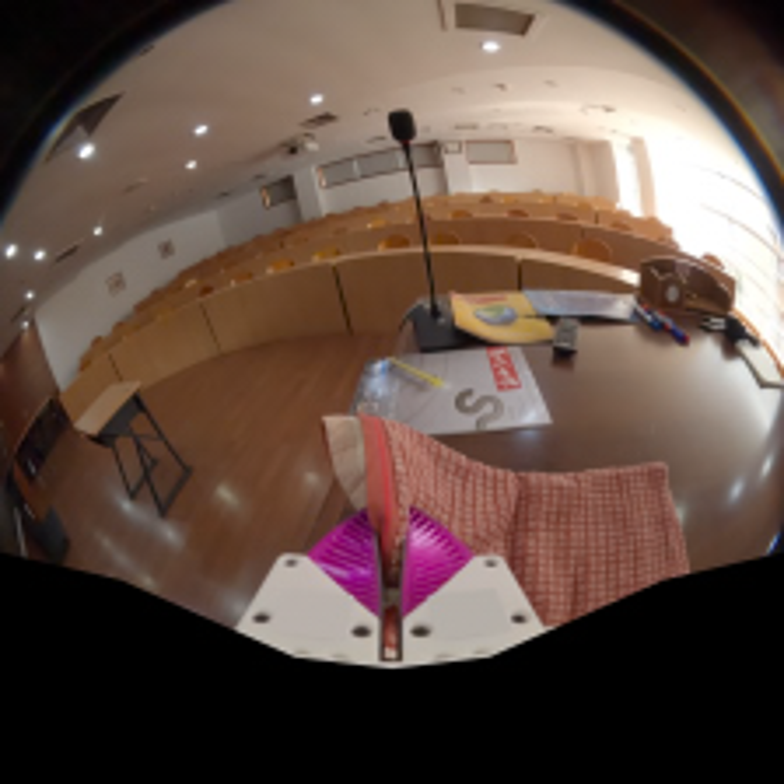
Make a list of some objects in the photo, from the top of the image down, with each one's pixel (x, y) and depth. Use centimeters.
1. wooden chair: [390, 243]; 311.2 cm
2. wooden chair: [589, 246]; 206.0 cm
3. black remote: [565, 337]; 49.4 cm

